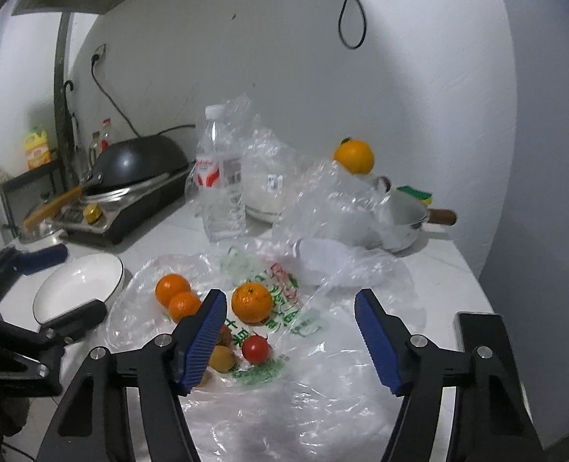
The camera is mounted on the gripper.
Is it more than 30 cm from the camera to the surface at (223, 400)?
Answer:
nope
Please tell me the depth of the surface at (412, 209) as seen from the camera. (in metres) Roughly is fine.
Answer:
0.37 m
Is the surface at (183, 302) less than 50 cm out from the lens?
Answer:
yep
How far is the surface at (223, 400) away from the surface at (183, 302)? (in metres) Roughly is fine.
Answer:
0.11 m
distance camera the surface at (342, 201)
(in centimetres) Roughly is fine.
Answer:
25 cm
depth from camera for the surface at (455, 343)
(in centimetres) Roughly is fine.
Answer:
19 cm
